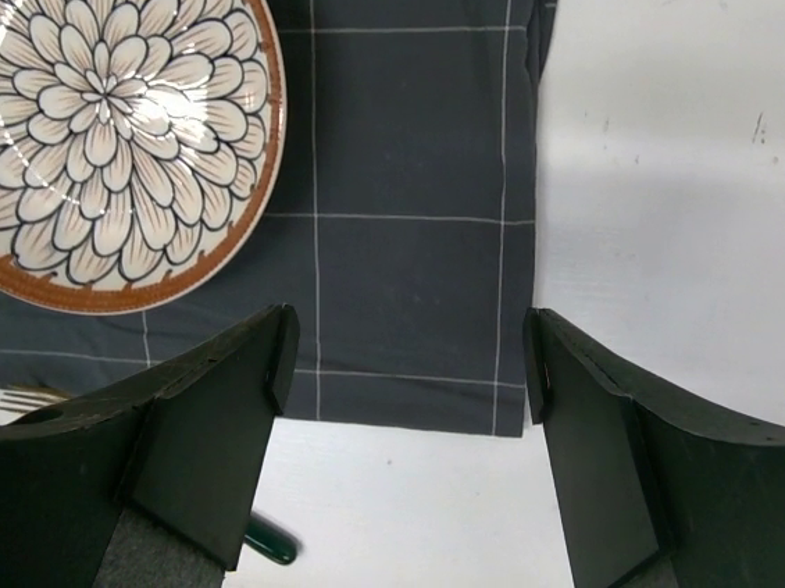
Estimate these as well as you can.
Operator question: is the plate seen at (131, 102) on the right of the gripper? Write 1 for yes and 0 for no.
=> 0
